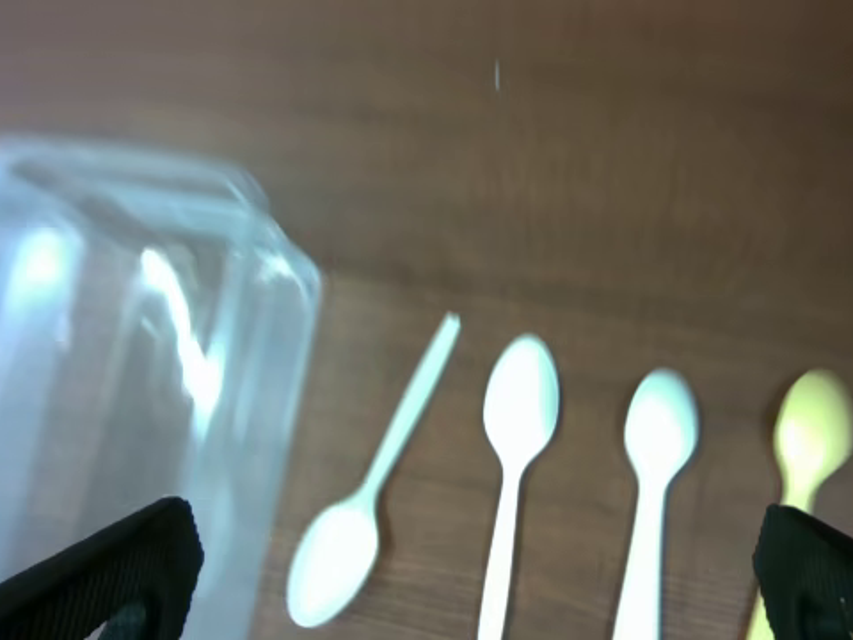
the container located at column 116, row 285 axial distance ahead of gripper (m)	0.239
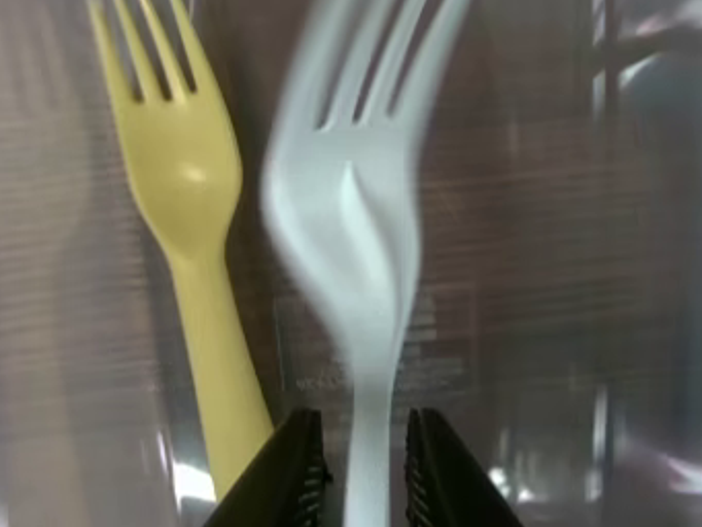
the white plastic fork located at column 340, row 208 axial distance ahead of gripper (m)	0.072
